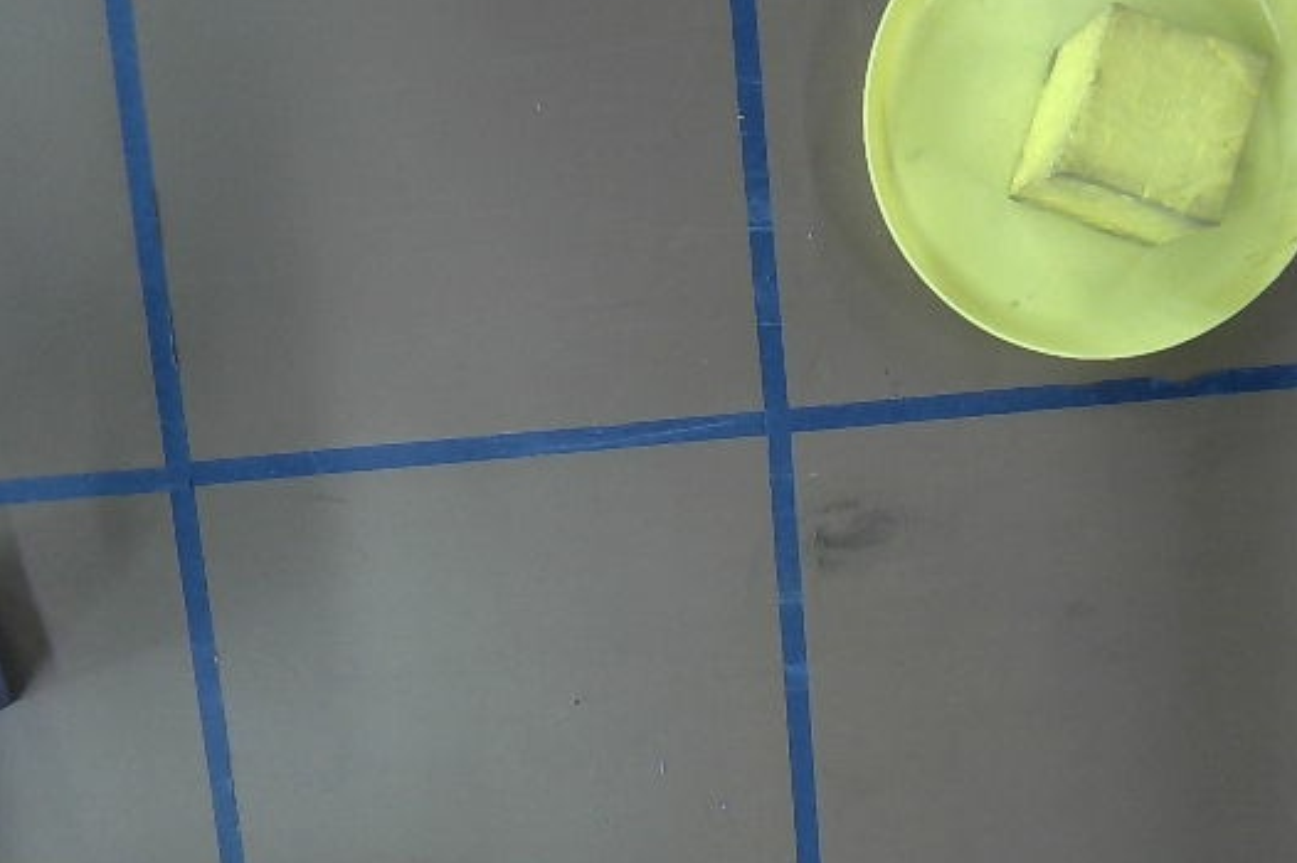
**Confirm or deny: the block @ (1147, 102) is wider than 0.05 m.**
yes

